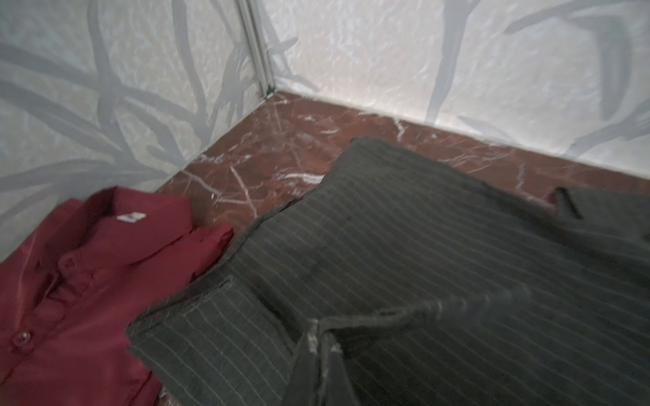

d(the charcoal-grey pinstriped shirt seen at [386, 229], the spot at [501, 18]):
30 cm
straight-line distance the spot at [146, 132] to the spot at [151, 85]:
8 cm
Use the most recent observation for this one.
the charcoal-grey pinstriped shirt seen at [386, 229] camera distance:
27 cm
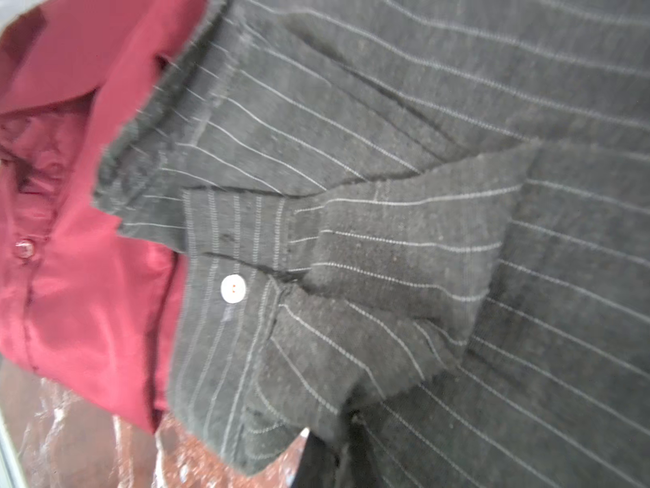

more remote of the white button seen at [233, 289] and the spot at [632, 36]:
The white button seen at [233, 289]
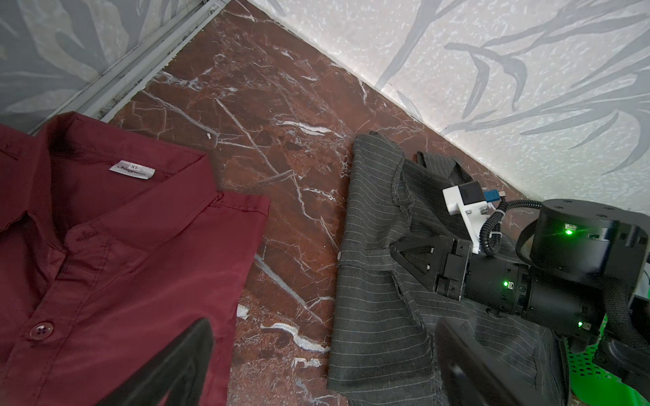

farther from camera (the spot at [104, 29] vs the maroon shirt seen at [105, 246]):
The spot at [104, 29]
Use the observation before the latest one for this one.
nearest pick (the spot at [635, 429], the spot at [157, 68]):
The spot at [635, 429]
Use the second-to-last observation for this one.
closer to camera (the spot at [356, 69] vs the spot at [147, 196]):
The spot at [356, 69]
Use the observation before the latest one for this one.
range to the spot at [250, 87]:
11 cm
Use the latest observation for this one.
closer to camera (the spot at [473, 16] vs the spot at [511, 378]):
The spot at [511, 378]
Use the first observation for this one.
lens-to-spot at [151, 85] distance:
39 cm
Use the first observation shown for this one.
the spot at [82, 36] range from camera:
31 cm
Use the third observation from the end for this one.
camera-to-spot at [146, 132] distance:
41 cm
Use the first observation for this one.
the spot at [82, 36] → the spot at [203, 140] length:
22 cm
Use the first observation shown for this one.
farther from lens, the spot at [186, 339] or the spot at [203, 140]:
The spot at [203, 140]
